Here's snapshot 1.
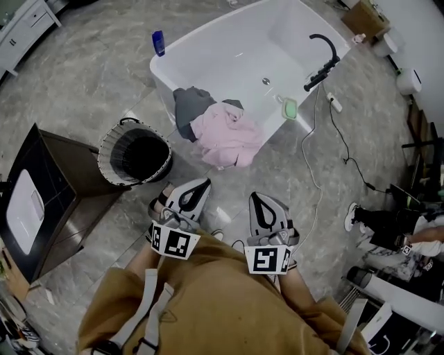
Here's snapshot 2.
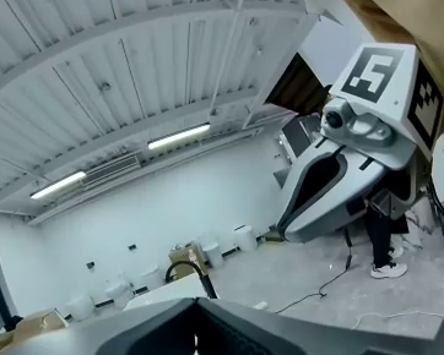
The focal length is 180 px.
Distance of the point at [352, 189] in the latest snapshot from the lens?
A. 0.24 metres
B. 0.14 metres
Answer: B
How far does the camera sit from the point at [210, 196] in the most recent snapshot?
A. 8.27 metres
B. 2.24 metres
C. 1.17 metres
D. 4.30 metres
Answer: D
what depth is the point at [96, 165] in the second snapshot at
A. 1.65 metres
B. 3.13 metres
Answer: B
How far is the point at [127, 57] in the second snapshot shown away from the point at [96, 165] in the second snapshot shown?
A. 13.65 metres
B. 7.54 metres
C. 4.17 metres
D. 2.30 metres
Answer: D
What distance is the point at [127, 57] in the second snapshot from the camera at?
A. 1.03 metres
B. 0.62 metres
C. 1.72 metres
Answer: C
